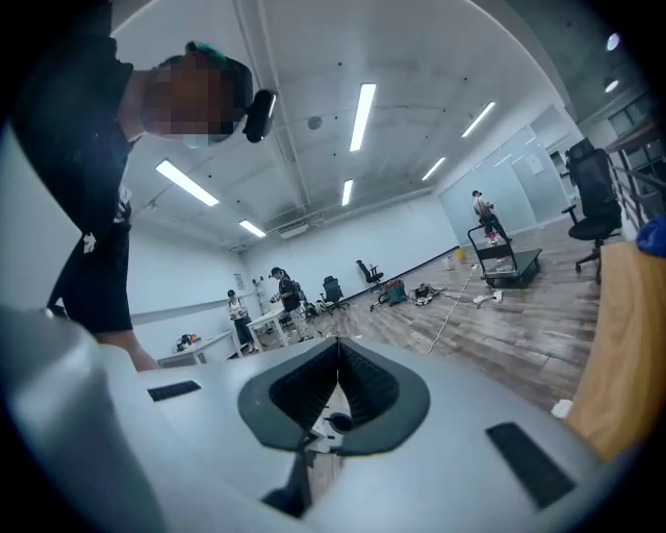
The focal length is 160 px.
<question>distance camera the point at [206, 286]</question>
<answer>Roughly 3236 millimeters from the viewpoint.</answer>
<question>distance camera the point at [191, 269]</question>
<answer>Roughly 2920 millimeters from the viewpoint.</answer>
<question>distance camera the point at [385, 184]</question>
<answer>Roughly 5206 millimeters from the viewpoint.</answer>
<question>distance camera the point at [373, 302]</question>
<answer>Roughly 3705 millimeters from the viewpoint.</answer>
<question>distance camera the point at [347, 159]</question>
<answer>Roughly 3627 millimeters from the viewpoint.</answer>
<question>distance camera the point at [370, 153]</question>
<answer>Roughly 3696 millimeters from the viewpoint.</answer>
